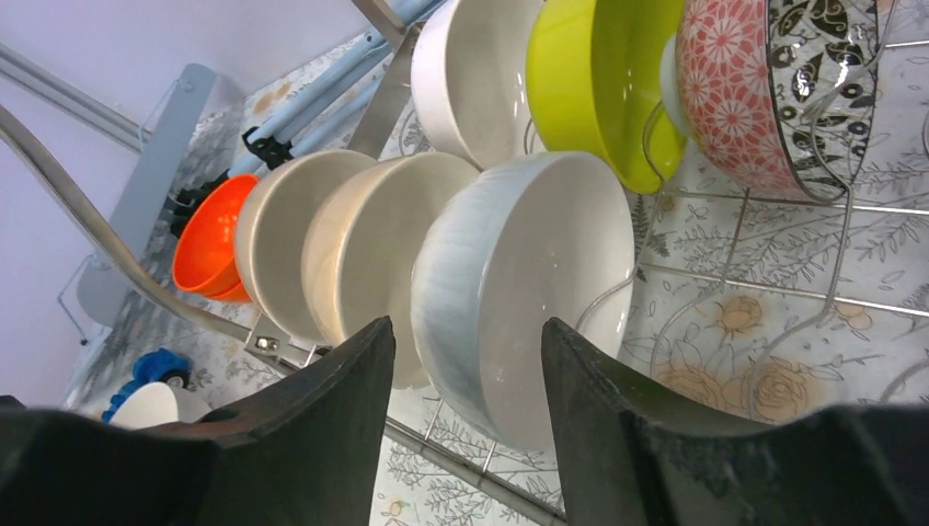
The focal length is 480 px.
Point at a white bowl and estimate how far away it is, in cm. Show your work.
Pixel: (527, 251)
Endpoints: (455, 409), (577, 152)
Span in the image = √((577 - 455)² + (409 - 152)²) = 284 px
Real span ≈ 10.3 cm
Depth = focal length · real span / span in the image = 480 · 10.3 / 284 = 17.4 cm
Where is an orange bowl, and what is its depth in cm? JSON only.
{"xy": [198, 251], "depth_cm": 42.4}
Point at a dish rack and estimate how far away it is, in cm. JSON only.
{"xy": [265, 340], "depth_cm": 31.4}
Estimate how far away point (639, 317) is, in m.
0.264
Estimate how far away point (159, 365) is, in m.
0.461
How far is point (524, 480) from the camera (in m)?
0.259
